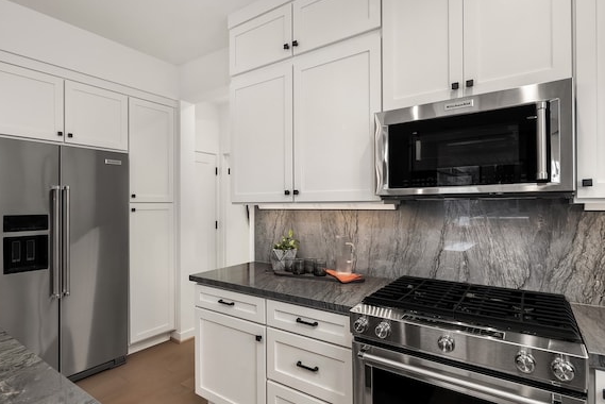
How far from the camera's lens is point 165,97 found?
3.38 meters

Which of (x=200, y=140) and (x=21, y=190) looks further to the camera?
(x=200, y=140)

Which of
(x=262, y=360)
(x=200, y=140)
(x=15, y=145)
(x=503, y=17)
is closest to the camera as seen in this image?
(x=503, y=17)

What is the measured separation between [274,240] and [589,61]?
6.69 ft

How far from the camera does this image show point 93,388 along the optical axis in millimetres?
2579

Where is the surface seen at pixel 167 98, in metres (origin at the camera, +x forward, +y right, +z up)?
(3.40, -1.35, 1.03)

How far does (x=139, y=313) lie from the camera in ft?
10.3

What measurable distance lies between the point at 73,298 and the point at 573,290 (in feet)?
10.5

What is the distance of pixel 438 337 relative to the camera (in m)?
1.33

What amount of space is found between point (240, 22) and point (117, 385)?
2900 millimetres

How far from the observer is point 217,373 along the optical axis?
2.15 m

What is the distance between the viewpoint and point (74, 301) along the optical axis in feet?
8.63

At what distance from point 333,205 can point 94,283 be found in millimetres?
2074

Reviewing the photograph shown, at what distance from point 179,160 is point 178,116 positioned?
447mm

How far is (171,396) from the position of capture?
2501mm

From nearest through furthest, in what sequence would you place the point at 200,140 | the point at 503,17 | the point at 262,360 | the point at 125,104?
the point at 503,17 → the point at 262,360 → the point at 125,104 → the point at 200,140

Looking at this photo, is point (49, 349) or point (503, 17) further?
point (49, 349)

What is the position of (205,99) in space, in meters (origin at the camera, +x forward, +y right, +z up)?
(3.36, -0.95, 1.00)

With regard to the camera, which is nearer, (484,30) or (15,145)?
(484,30)

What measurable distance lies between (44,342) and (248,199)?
1.83m

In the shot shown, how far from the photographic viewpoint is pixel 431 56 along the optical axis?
1715 millimetres

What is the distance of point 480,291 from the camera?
169 cm

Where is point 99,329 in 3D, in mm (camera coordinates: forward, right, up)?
(2779, -1674, -1047)
